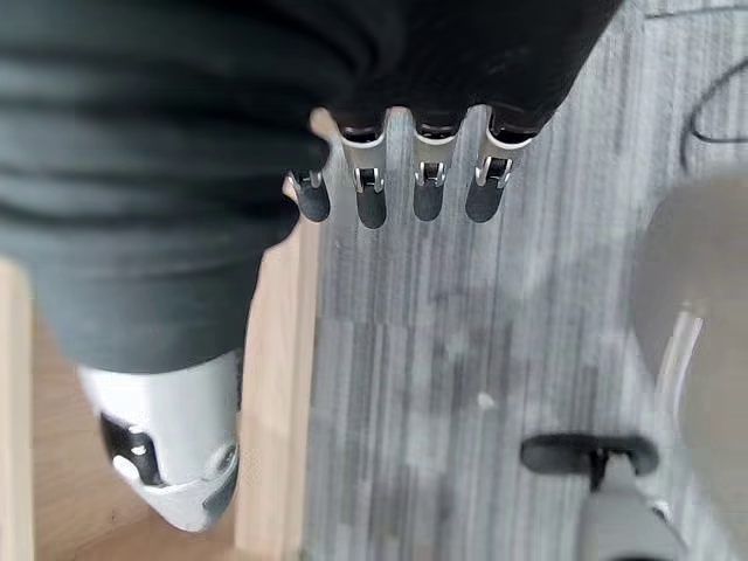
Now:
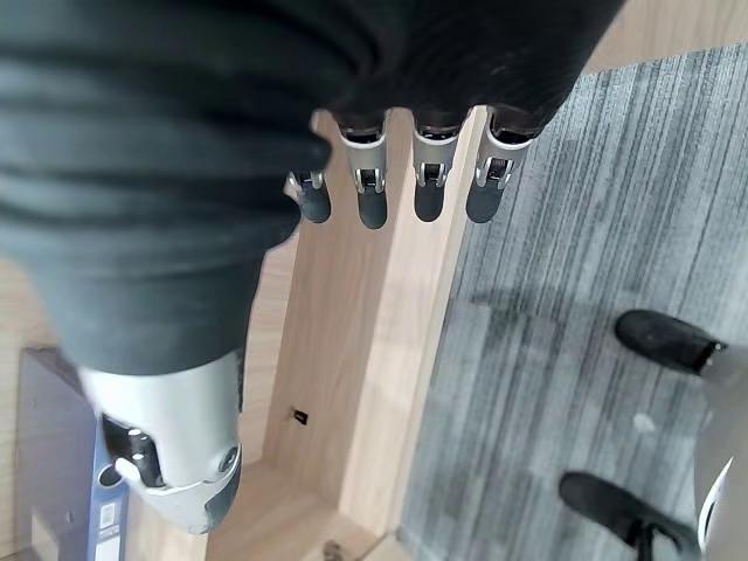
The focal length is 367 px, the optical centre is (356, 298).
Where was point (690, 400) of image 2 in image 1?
[514, 375]
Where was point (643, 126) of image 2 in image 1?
hidden
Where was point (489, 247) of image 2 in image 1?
[342, 269]
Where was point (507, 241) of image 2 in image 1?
[357, 259]
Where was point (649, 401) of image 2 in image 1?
[486, 381]
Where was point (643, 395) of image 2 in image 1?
[481, 377]
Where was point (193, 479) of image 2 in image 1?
on the gripper
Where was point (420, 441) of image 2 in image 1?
[311, 460]
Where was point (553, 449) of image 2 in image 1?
[422, 439]
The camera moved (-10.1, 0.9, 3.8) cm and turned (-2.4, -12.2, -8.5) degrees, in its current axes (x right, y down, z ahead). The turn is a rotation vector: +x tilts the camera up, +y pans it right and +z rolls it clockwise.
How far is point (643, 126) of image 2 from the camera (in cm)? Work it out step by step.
In image 1: hidden, so can't triangulate
Depth by eye ≈ 54.4 cm
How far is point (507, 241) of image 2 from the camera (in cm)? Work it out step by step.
In image 1: (357, 259)
Lens distortion: small
With the camera's turn undone = (357, 259) rotated by (2.4, 12.2, 8.5) degrees = (444, 249)
Shift in x = 444 − 507 = -63 px
Pixels from centre = 444 − 356 = 88 px
Depth = (focal length × move right − pixels from centre × move ahead) / shift = (367 × (-10.1) − 88 × 3.8) / (-63) = (-3706.7 − 334.4) / (-63) = -4041.1 / (-63) = 64.1 cm
